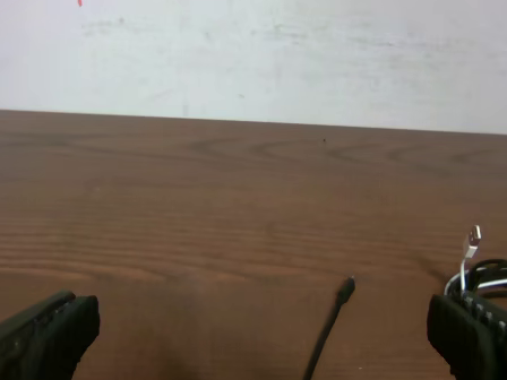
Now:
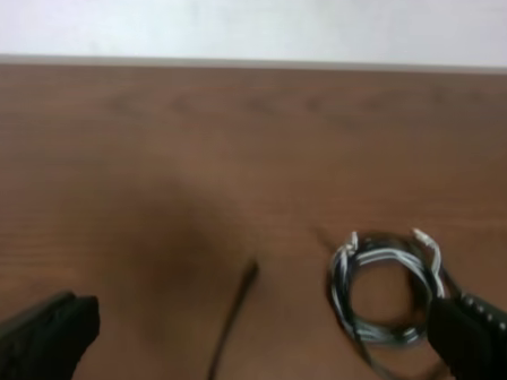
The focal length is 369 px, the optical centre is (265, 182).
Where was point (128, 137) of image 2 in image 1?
[209, 171]
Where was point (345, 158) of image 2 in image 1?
[439, 198]
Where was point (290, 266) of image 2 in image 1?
[391, 288]
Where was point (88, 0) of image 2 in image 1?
[188, 66]
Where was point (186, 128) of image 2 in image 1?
[266, 167]
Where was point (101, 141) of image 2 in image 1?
[183, 173]
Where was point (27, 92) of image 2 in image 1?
[123, 138]
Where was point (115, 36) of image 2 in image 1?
[205, 99]
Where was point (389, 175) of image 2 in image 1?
[495, 214]
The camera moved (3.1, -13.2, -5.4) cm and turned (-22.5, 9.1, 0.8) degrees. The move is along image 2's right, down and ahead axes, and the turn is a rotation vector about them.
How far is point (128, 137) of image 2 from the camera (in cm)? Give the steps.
Same point in image 1: (209, 171)
Lens distortion: small
With the camera's turn undone = (209, 171) rotated by (22.5, -9.1, -0.8) degrees = (136, 13)
Shift in y = 13 − 137 = -124 px
Pixels from centre = 13 − 182 = -169 px
Depth = (focal length × move down − pixels from centre × move ahead) / shift = (369 × (-13.2) − (-169) × (-5.4)) / (-124) = (-4870.8 − 912.6) / (-124) = -5783.4 / (-124) = 46.6 cm
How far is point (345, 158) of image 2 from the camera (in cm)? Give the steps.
Same point in image 1: (439, 198)
Lens distortion: small
With the camera's turn undone = (439, 198) rotated by (22.5, -9.1, -0.8) degrees = (379, 49)
Shift in y = 49 − 158 = -109 px
Pixels from centre = 49 − 182 = -133 px
Depth = (focal length × move down − pixels from centre × move ahead) / shift = (369 × (-13.2) − (-133) × (-5.4)) / (-109) = (-4870.8 − 718.2) / (-109) = -5589 / (-109) = 51.3 cm
